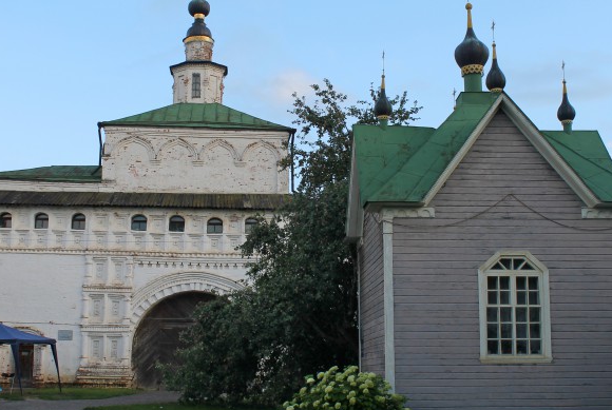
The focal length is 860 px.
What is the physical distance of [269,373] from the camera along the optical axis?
788 inches

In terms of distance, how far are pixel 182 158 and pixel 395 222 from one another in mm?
21002

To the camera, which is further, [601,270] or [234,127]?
[234,127]

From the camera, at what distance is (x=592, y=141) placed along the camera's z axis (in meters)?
14.9

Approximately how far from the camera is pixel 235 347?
20239 millimetres

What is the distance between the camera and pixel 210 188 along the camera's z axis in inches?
1281

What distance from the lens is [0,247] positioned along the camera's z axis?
3062 cm

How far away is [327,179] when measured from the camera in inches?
831

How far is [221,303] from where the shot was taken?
2232 cm

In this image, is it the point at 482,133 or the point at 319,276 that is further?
the point at 319,276

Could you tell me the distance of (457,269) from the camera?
1265 cm

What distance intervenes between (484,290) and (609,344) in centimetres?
197

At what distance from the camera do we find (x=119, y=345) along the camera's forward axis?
99.6 ft

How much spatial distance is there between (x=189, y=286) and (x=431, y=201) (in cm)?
1944

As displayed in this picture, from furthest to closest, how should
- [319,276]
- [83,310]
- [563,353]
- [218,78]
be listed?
[218,78]
[83,310]
[319,276]
[563,353]

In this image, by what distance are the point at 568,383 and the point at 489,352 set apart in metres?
1.21

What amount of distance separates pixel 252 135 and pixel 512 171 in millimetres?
20867

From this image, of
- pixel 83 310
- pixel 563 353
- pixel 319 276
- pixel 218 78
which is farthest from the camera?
pixel 218 78

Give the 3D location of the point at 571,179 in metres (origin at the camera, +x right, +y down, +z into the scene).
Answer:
(3.96, -0.38, 12.92)

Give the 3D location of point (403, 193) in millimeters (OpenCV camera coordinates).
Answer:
(1438, -172, 12714)

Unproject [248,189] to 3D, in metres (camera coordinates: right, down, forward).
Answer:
(-2.19, -0.60, 32.71)

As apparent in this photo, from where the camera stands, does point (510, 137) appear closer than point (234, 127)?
Yes

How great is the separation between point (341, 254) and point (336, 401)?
6000 mm
